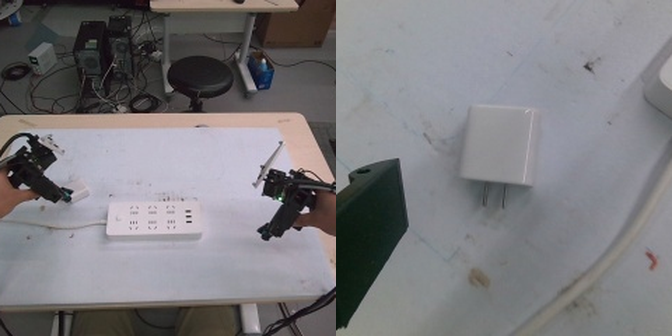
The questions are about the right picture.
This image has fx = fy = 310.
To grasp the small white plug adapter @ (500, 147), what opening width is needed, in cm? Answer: 4.5 cm.
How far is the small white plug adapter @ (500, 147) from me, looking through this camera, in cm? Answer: 18.9 cm.
